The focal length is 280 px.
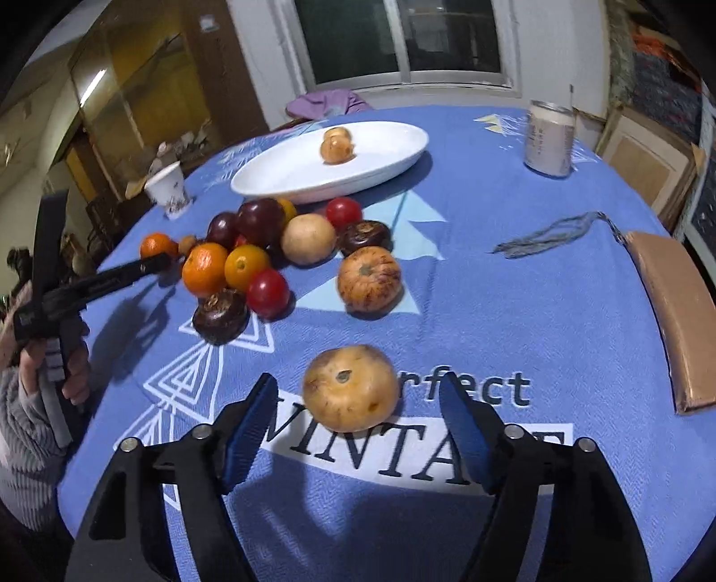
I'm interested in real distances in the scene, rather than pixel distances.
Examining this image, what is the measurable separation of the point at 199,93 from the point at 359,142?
43.55 inches

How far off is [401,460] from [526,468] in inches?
2.64

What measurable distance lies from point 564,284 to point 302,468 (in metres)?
0.198

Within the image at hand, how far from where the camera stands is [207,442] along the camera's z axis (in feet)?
0.208

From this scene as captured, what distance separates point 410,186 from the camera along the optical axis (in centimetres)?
27.0

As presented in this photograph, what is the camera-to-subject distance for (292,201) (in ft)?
0.816

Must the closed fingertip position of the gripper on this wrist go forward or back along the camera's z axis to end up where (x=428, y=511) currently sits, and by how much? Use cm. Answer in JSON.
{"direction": "back", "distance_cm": 3.9}

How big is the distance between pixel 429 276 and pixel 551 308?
0.283 feet

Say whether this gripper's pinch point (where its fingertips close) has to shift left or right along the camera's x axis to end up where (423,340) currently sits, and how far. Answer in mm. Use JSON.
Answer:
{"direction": "right", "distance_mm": 35}

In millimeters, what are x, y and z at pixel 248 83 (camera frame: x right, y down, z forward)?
(-607, -1214, 1046)

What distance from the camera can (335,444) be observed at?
12.1 cm

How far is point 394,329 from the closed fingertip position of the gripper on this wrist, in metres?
0.043

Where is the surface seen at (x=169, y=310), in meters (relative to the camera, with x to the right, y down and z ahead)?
(-0.185, 0.005, 0.222)

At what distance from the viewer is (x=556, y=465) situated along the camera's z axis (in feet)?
0.182

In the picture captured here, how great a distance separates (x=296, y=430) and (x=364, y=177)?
21.0cm

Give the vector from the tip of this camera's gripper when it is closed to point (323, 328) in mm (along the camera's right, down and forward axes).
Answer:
(-24, -22, 42)

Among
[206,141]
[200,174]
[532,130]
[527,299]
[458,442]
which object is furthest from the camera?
[206,141]

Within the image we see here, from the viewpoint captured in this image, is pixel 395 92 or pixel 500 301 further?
pixel 395 92

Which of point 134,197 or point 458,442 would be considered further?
point 134,197

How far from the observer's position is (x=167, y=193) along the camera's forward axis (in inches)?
13.72

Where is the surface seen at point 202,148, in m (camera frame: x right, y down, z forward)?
(-0.854, -0.854, 1.143)

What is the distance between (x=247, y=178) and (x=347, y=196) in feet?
0.530

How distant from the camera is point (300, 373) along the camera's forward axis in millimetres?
152

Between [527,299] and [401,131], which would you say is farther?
[401,131]

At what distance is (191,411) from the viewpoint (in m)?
0.145

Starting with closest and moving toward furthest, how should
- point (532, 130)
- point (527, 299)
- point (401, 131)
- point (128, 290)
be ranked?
point (527, 299), point (532, 130), point (128, 290), point (401, 131)

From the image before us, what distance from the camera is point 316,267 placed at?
214 mm
